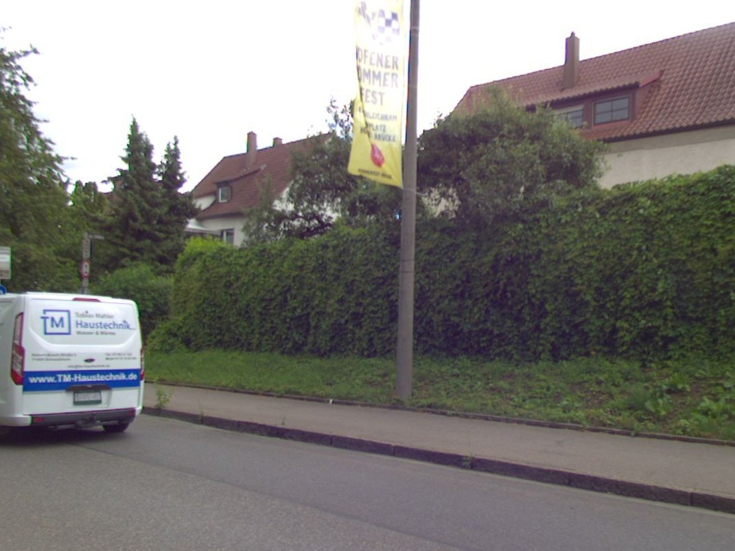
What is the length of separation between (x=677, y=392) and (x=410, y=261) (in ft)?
20.8

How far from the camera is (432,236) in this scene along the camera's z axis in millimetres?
13997

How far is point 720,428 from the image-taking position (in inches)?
327

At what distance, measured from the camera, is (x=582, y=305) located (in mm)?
11669

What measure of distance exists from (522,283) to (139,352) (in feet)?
23.1

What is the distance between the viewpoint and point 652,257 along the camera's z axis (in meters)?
10.8

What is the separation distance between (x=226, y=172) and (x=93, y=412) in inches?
1474

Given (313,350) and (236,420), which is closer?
(236,420)

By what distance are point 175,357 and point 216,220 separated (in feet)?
100

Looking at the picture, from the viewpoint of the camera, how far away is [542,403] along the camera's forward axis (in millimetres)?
10423

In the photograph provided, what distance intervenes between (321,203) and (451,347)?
934cm

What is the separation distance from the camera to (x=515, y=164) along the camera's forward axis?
12558mm

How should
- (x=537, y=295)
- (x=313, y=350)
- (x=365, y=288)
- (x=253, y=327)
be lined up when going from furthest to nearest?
(x=253, y=327)
(x=313, y=350)
(x=365, y=288)
(x=537, y=295)

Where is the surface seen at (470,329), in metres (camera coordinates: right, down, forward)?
(2.03, 1.03, 13.21)

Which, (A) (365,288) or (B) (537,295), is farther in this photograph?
(A) (365,288)

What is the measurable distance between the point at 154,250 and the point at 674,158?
69.0ft

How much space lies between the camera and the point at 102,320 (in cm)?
836

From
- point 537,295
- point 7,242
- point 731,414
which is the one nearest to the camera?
point 731,414

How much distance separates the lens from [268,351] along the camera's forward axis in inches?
692

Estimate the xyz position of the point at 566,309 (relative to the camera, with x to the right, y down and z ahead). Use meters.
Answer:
(3.51, 0.59, 11.87)

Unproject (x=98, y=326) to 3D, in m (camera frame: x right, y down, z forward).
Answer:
(-3.22, 0.60, 8.29)

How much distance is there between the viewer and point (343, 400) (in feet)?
41.3

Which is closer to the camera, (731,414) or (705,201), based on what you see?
(731,414)
